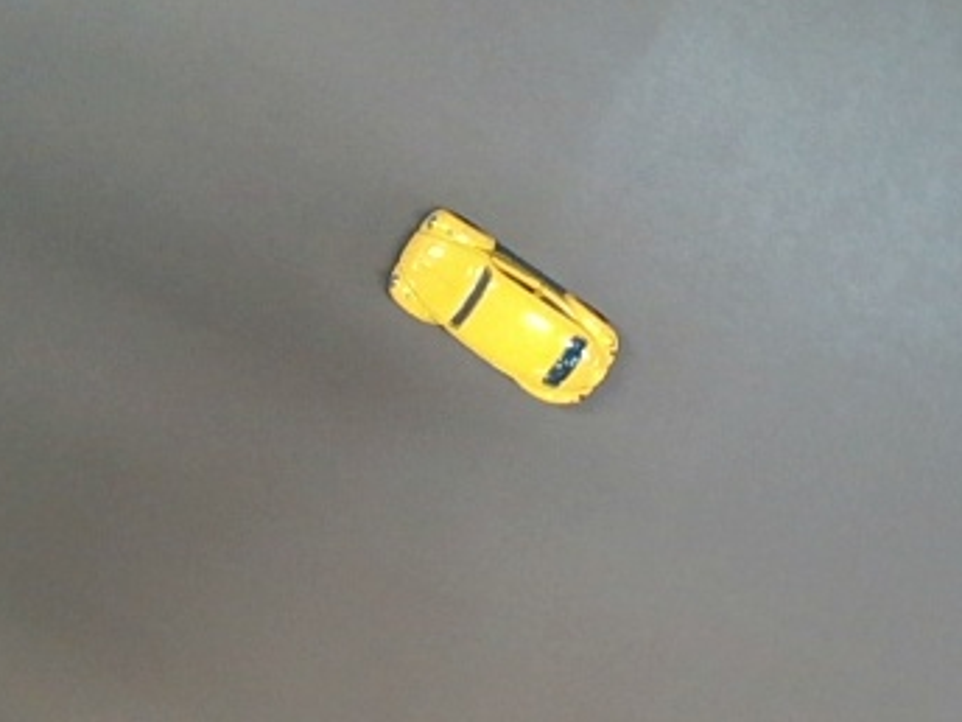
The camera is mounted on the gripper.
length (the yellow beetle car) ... 10.4 cm
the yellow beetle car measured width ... 4.5 cm
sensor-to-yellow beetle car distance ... 46.3 cm
